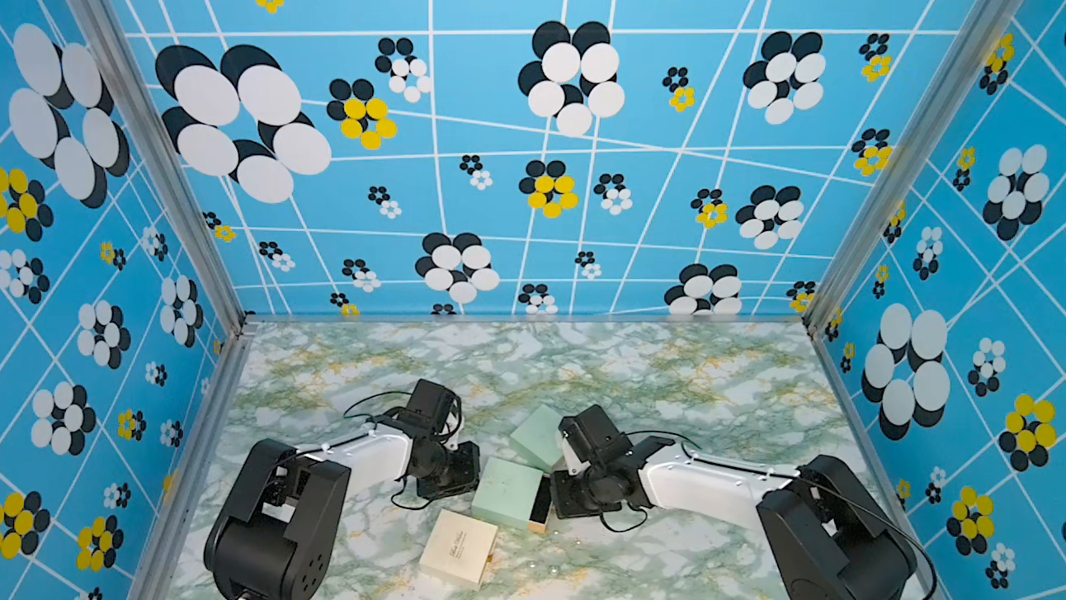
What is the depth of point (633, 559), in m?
0.913
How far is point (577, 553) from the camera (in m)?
0.921
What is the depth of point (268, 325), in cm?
122.2
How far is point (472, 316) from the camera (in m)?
1.263
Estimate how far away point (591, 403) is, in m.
1.098
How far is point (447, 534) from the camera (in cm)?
90.4
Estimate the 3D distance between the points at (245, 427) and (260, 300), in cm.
29.7
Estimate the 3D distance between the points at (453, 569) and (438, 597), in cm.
4.9
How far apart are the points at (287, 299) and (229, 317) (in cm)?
12.0
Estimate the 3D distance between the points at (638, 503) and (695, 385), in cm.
48.0
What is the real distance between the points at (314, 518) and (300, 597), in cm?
7.1
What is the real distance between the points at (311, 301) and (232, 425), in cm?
31.2
